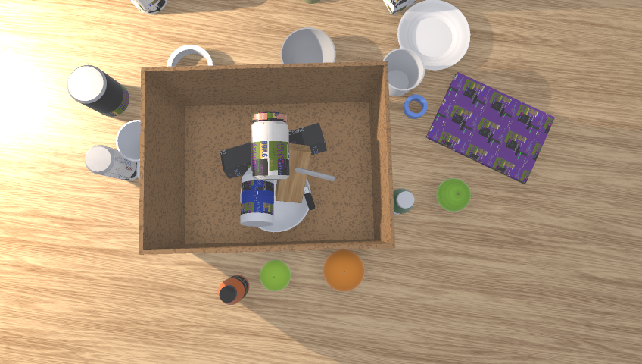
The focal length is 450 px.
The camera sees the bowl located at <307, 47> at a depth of thirty-seven inches.
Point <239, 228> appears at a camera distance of thirty-six inches.
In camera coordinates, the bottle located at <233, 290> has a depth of thirty-two inches.
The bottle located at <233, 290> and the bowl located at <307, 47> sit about twenty inches from each other.
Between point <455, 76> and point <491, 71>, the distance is three inches.
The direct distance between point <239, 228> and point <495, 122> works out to twenty-three inches.
